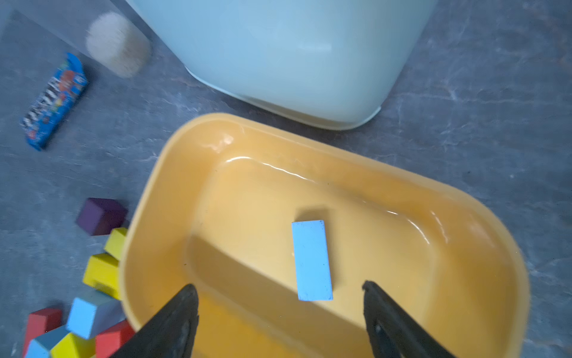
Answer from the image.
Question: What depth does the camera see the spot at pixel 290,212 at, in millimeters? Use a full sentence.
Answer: Relative to the camera, the spot at pixel 290,212 sits at a depth of 193 millimeters.

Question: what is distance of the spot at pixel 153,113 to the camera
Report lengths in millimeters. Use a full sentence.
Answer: The spot at pixel 153,113 has a depth from the camera of 254 millimeters.

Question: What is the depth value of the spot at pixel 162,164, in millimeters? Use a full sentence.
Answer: The z-distance from the camera to the spot at pixel 162,164 is 162 millimeters.

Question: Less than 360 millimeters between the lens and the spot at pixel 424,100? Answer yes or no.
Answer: Yes.

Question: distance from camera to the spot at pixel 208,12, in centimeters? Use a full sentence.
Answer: The spot at pixel 208,12 lies at roughly 11.4 centimeters from the camera.

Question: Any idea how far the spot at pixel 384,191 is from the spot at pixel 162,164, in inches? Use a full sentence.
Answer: The segment joining the spot at pixel 384,191 and the spot at pixel 162,164 has a length of 6.9 inches.

